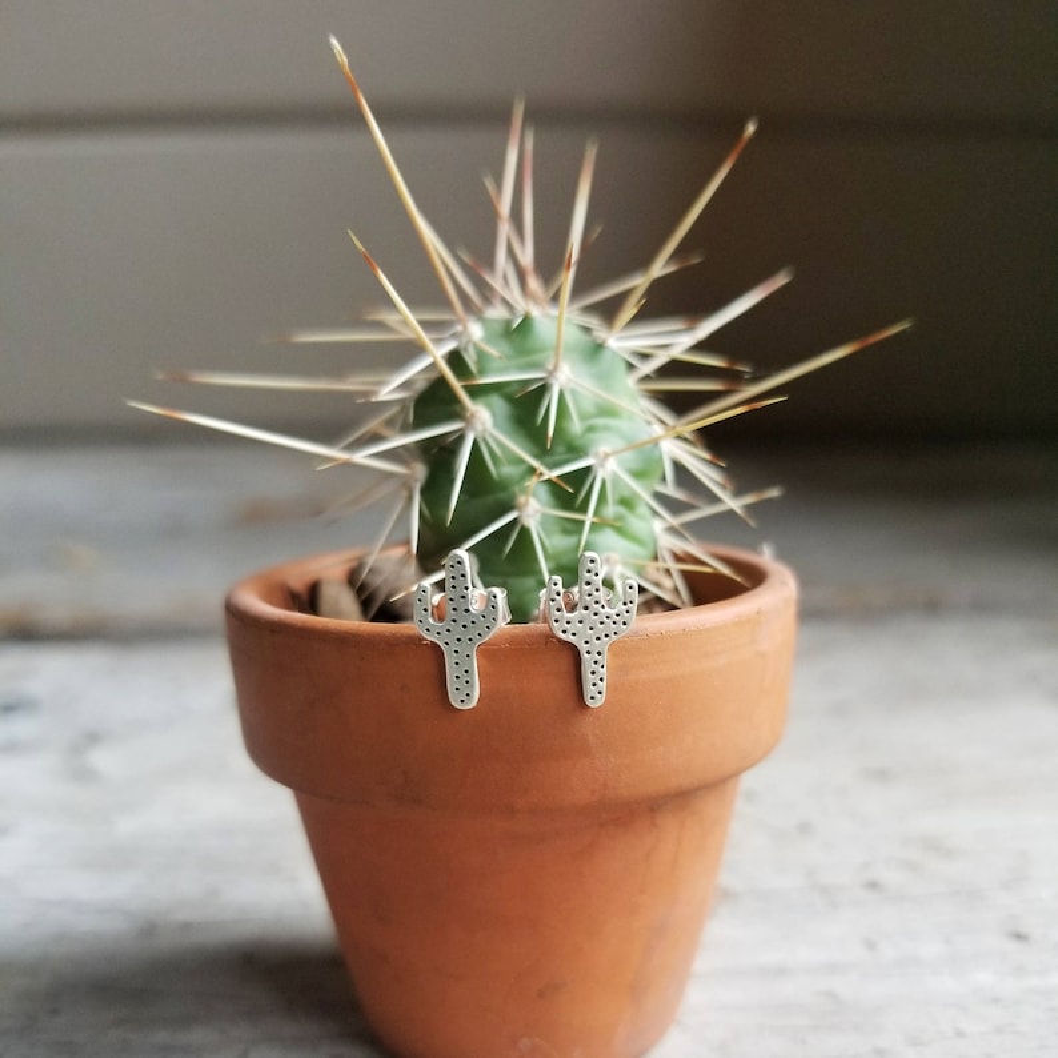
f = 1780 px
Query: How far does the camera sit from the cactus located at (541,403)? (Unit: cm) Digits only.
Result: 14.1
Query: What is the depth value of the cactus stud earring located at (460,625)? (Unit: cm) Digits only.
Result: 12.9
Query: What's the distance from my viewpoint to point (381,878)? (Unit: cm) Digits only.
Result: 14.0
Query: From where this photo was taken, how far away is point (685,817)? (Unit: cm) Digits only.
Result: 14.0
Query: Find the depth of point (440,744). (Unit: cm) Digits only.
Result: 13.1
